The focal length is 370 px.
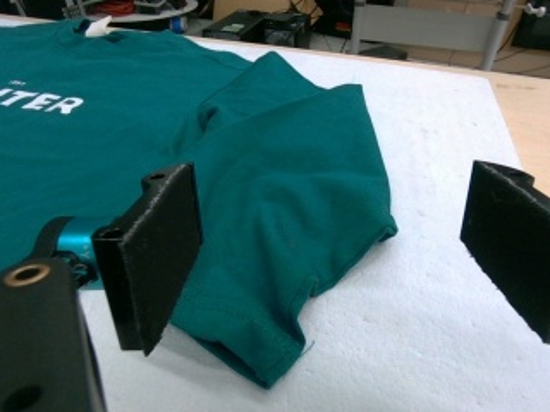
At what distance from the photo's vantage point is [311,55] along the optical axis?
1.270ft

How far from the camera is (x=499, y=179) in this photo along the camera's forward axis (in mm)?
93

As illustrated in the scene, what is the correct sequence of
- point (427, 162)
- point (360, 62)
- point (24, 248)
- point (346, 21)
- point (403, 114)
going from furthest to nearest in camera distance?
point (346, 21)
point (360, 62)
point (403, 114)
point (427, 162)
point (24, 248)

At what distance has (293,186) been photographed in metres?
0.20

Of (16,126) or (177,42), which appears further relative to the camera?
(177,42)

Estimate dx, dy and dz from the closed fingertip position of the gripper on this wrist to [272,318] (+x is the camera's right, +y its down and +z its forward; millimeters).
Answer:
(-18, 36, 29)

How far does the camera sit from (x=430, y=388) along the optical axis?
123 mm

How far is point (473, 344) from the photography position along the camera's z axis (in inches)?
5.31

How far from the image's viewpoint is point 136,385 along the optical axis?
0.419 ft

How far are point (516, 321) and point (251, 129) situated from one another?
0.17 meters

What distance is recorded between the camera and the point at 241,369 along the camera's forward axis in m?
0.13

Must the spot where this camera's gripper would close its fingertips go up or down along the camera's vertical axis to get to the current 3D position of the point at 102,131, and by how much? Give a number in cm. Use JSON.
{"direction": "up", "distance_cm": 5.5}

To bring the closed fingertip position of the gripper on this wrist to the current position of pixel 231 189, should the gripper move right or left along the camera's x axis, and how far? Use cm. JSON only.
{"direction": "left", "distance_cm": 4.0}

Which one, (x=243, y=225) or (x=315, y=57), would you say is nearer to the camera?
(x=243, y=225)

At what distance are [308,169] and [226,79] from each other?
0.521 ft

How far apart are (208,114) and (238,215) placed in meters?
0.09

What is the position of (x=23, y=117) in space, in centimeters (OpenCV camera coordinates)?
(-17.1, -6.1, 26.7)

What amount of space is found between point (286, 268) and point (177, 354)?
0.05 meters

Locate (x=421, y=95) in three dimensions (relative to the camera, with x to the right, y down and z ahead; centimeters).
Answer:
(12.6, -9.5, 31.0)

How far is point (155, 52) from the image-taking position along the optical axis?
1.219ft

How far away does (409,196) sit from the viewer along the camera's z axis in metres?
0.20

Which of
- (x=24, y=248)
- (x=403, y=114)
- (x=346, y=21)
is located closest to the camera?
(x=24, y=248)

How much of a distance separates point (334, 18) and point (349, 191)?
194.5 centimetres

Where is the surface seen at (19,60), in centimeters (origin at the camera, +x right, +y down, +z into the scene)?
(-22.8, -13.1, 35.1)

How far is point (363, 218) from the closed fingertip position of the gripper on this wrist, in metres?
0.06

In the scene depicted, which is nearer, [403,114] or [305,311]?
[305,311]

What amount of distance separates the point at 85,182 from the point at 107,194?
1.8cm
